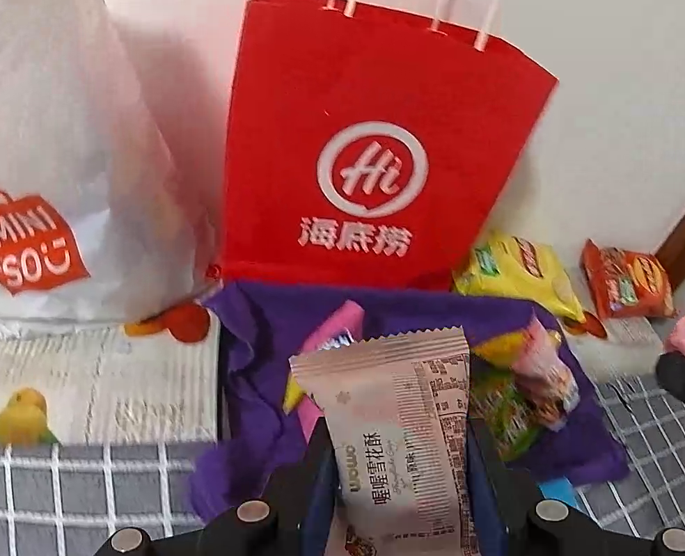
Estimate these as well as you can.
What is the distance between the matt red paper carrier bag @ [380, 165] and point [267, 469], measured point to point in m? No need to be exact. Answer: 0.24 metres
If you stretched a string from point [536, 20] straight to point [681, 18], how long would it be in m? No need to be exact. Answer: 0.21 metres
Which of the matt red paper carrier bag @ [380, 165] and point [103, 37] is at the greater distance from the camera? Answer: the matt red paper carrier bag @ [380, 165]
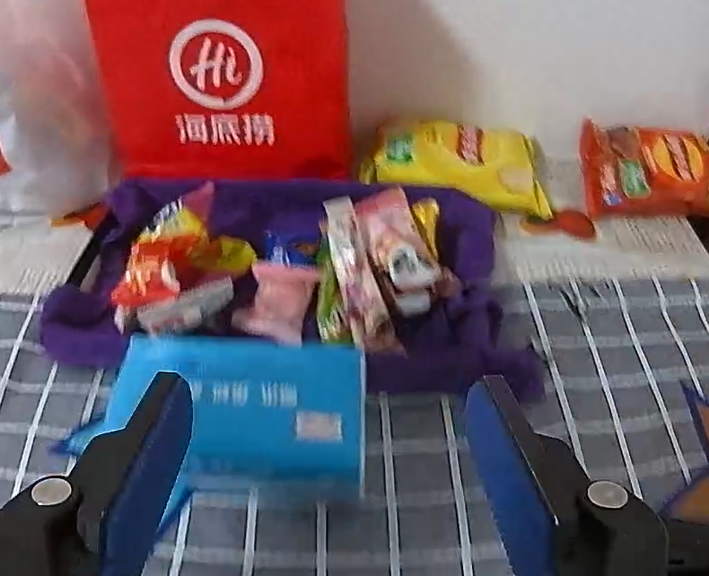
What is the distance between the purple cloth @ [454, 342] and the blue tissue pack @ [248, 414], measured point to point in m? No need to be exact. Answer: 0.16 metres
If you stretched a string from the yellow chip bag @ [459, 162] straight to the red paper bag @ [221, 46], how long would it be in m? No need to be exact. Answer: 0.25 metres
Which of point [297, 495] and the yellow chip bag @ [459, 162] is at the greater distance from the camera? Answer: the yellow chip bag @ [459, 162]
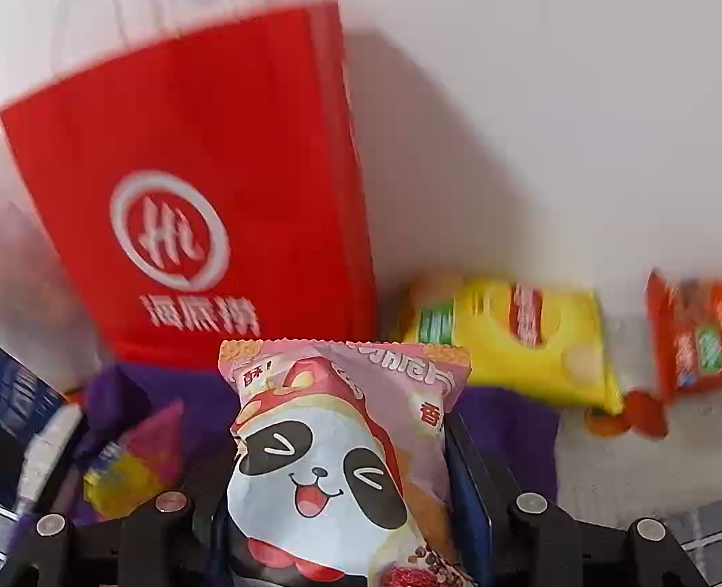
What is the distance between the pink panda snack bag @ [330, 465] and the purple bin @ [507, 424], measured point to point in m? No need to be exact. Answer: 0.22 metres
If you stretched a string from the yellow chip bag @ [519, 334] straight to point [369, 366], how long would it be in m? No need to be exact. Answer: 0.23 metres
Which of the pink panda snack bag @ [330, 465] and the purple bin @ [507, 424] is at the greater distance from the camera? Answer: the purple bin
